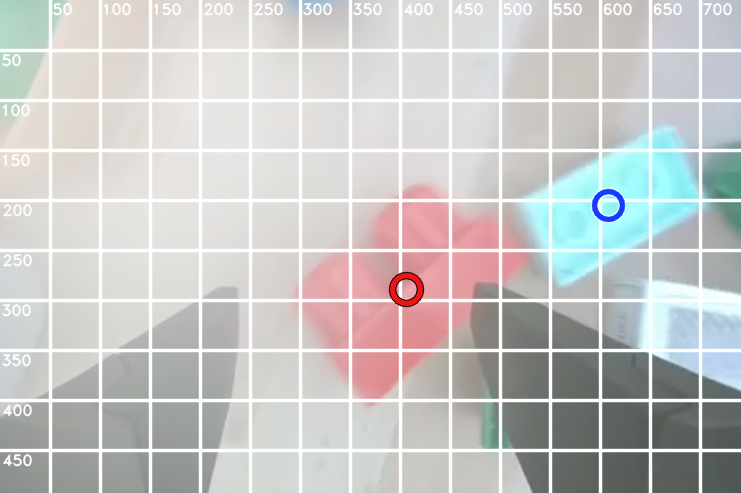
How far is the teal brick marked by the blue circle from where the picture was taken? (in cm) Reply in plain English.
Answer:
In this image, the depth of the teal brick marked by the blue circle is roughly 17.6 cm.
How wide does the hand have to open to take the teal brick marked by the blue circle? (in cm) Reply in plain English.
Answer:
The span of the teal brick marked by the blue circle from edge to edge is 3.4 cm.
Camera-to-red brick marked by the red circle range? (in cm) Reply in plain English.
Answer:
The depth at the red brick marked by the red circle is 14.2 cm.
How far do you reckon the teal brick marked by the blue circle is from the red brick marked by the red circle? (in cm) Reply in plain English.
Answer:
Between the teal brick marked by the blue circle and the red brick marked by the red circle, the distance is 8.5 cm.
